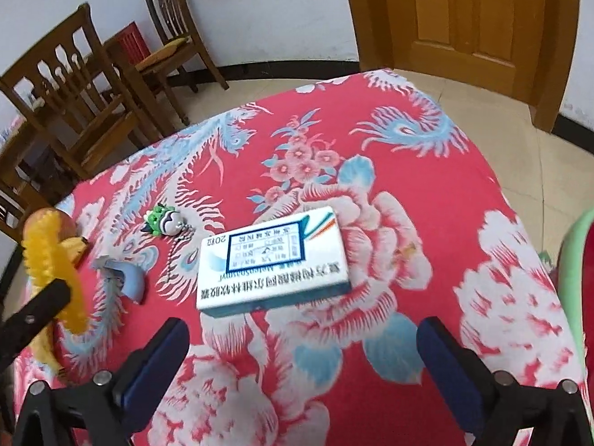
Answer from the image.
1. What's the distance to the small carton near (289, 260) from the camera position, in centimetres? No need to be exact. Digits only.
15
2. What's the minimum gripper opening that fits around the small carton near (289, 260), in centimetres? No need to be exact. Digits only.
5
